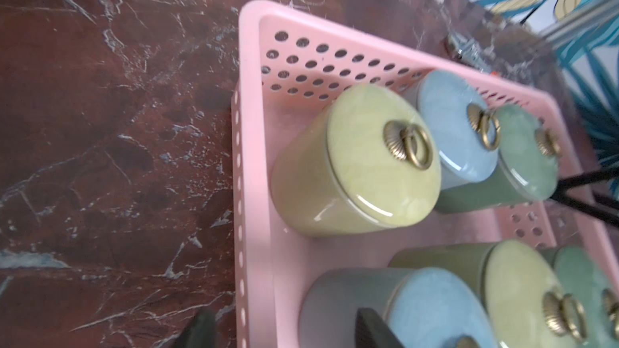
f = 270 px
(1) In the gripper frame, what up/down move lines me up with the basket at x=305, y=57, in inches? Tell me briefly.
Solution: Go 2.7 inches up.
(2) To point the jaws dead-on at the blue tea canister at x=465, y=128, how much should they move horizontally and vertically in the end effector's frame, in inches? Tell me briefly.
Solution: It's 4.6 inches right and 1.2 inches up.
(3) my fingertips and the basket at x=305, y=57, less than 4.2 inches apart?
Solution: no
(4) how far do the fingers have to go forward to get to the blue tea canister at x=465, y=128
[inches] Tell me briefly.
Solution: Something like 4.1 inches.
